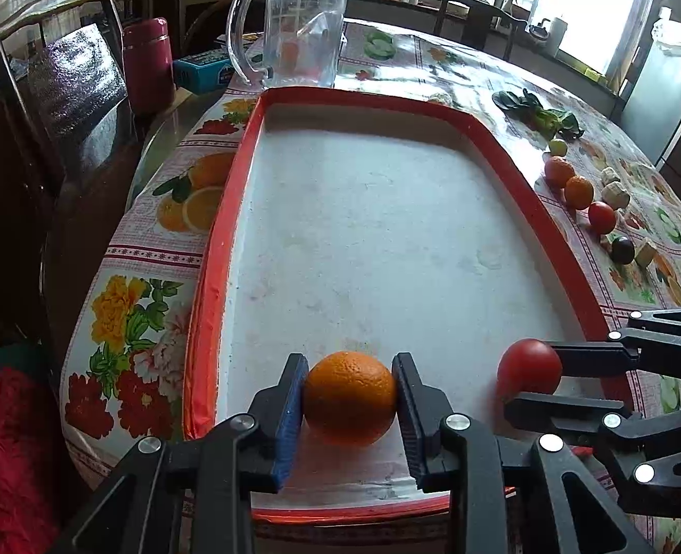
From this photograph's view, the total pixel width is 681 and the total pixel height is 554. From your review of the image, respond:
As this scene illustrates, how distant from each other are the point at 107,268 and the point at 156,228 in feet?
0.120

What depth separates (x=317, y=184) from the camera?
189 mm

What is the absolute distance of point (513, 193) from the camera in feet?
0.656

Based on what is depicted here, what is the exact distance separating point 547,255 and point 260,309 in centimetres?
16.9

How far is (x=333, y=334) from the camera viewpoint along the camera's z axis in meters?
0.131

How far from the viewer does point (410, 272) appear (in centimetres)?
15.7

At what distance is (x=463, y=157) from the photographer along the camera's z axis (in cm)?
23.5

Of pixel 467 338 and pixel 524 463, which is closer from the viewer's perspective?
pixel 524 463

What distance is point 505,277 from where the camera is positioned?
163 millimetres

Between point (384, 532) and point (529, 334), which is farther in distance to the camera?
point (529, 334)

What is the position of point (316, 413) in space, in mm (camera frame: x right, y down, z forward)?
(-8, 42, 91)

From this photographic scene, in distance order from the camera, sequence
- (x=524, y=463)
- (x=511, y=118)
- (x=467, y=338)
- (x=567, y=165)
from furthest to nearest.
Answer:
(x=511, y=118), (x=567, y=165), (x=467, y=338), (x=524, y=463)

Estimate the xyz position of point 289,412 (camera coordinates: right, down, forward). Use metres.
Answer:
(-0.014, 0.038, 0.081)

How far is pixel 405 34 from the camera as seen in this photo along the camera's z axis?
1.228ft

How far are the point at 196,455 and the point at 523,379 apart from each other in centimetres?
11.8

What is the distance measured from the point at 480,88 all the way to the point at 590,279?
0.325m

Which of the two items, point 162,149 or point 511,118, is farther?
point 511,118

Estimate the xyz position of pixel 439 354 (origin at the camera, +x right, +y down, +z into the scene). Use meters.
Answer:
(0.043, 0.034, 0.131)

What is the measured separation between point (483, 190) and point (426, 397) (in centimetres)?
17.9

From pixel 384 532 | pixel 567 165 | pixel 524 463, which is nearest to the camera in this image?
pixel 524 463

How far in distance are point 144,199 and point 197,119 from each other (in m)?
0.118

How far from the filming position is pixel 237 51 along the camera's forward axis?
0.197m

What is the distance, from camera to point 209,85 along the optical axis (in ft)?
0.889
